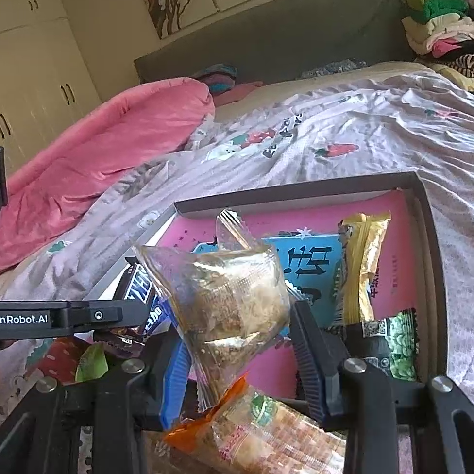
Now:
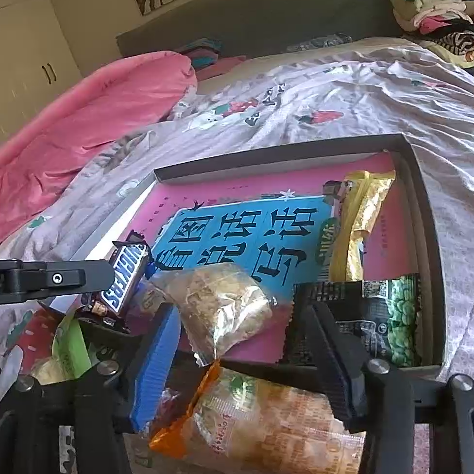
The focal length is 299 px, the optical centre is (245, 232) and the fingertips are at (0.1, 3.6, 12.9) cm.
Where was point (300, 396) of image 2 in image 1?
[309, 426]
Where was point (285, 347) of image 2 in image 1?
[297, 388]
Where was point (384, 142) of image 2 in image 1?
[397, 179]
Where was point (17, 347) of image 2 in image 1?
[37, 370]
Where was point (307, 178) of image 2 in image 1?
[323, 216]
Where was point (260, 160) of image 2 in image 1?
[277, 197]
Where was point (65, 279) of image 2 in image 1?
[105, 316]
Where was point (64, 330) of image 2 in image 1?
[89, 361]
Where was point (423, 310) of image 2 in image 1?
[427, 344]
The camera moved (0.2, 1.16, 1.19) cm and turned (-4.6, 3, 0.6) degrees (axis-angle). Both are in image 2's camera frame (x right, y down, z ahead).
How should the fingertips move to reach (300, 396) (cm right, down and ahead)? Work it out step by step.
In image 1: (309, 426)
Lens distortion: too large to triangulate
Depth ≈ 10.6 cm
Right of the camera ≈ 2.2 cm
Down from the camera ≈ 6.6 cm
Offset = (right, down, depth) − fingertips = (2.2, 6.6, 10.6) − (0.1, 3.6, 12.9) = (2.1, 3.0, -2.3) cm
Would the fingertips close on that exact spot? no
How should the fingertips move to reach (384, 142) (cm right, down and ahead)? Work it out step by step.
In image 1: (397, 179)
Lens distortion: too large to triangulate
Depth ≈ 25.3 cm
Right of the camera ≈ 13.3 cm
Down from the camera ≈ -8.6 cm
Offset = (right, down, depth) − fingertips = (13.3, -8.6, 25.3) − (0.1, 3.6, 12.9) = (13.2, -12.2, 12.4) cm
Would the fingertips close on that exact spot? no
